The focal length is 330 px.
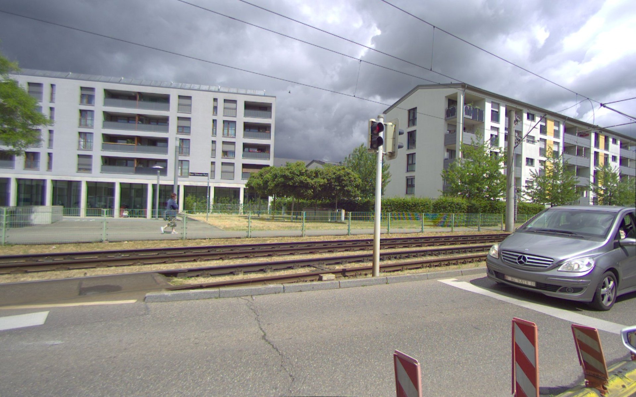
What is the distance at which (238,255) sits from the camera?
9.66 metres

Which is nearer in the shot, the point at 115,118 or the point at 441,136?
the point at 441,136

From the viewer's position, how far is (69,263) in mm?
7473

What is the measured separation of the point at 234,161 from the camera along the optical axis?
44.8 m

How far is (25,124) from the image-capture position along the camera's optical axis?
1339 centimetres

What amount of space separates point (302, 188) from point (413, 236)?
8.96 meters

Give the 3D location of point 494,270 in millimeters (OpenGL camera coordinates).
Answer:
(3086, -1188, -5797)

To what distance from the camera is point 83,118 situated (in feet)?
137

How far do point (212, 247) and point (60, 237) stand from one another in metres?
5.32

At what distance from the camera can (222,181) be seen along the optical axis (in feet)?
146

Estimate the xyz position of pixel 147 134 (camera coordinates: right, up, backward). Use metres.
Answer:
(-22.74, 8.39, -42.96)

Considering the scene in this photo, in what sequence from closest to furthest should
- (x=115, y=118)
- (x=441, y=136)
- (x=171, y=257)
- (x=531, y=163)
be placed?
1. (x=171, y=257)
2. (x=441, y=136)
3. (x=531, y=163)
4. (x=115, y=118)

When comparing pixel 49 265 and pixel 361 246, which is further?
pixel 361 246

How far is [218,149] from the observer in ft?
146

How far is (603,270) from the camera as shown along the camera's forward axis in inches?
195

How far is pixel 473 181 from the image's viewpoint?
25228mm

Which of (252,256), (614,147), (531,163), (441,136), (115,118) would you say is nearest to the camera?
(252,256)

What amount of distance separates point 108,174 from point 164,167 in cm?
680

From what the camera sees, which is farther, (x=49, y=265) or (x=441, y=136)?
(x=441, y=136)

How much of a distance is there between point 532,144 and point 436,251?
128ft

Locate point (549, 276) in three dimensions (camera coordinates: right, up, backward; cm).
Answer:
(357, -113, -508)

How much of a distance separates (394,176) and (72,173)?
4129 centimetres

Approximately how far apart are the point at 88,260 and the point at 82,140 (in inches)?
1716
